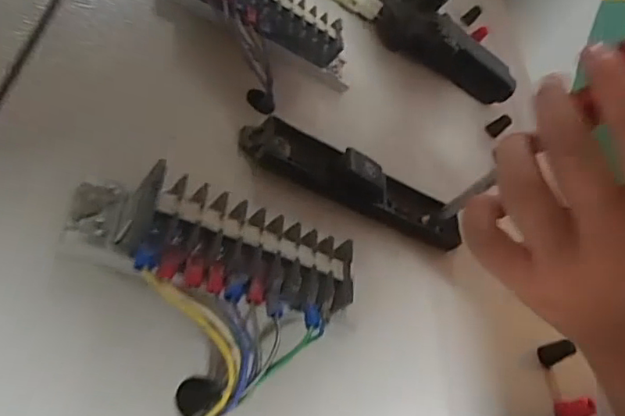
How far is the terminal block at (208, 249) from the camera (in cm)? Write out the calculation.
Edges: (73, 194), (352, 277)
Real size: about 10.7 cm
Size in pixels = sqrt((352 - 73)^2 + (277 - 194)^2) = 291 px
Focal length: about 540 px
Distance = focal length * real size / size in pixels = 540 * 10.7 / 291 = 19.9 cm
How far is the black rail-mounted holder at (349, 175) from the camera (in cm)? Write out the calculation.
Edges: (240, 129), (460, 232)
Real size: about 13.1 cm
Size in pixels = sqrt((460 - 240)^2 + (232 - 129)^2) = 243 px
Distance = focal length * real size / size in pixels = 540 * 13.1 / 243 = 29.1 cm
